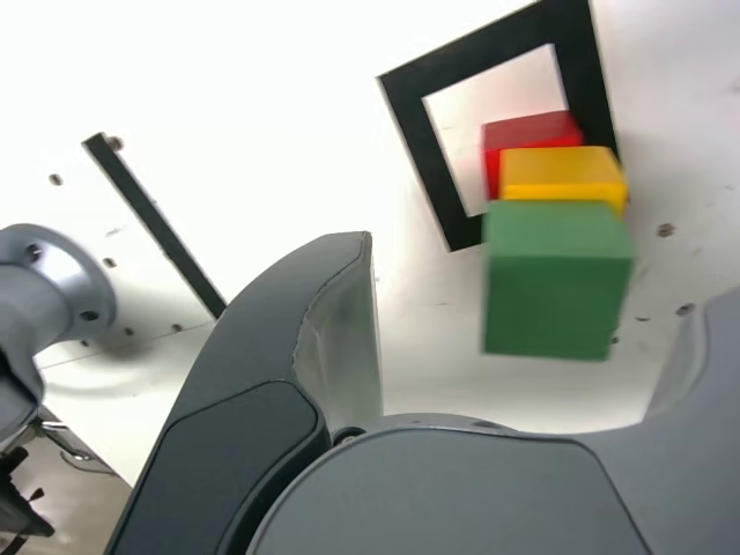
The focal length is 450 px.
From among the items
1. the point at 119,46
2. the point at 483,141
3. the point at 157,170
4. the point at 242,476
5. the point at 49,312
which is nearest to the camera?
the point at 242,476

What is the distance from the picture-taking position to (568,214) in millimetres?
147

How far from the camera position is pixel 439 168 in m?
0.244

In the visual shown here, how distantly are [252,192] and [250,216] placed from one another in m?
0.017

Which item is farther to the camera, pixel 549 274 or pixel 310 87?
pixel 310 87

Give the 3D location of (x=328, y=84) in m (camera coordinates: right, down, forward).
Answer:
(-0.019, -0.100, 0.232)

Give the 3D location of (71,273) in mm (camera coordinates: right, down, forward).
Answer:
(-220, -4, 333)

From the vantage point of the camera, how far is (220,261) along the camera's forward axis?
31.3 cm

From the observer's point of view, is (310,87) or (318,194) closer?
(310,87)

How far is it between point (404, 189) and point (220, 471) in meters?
0.211

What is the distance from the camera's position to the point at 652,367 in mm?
284

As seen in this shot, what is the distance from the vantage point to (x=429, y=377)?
332mm

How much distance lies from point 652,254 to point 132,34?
305 millimetres

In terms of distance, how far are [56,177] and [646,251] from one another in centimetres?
37.3

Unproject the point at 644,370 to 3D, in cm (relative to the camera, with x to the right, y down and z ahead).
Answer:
(17.9, 5.9, 28.7)

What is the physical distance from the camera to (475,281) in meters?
0.278

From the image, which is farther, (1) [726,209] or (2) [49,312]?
(2) [49,312]

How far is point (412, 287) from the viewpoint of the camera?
0.291 m

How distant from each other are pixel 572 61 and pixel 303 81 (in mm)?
130

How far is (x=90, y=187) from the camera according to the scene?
0.992ft

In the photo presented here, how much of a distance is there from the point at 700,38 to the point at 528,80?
0.224ft

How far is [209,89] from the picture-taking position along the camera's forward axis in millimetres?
247

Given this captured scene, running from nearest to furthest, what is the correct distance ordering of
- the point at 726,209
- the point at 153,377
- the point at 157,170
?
the point at 726,209 → the point at 157,170 → the point at 153,377
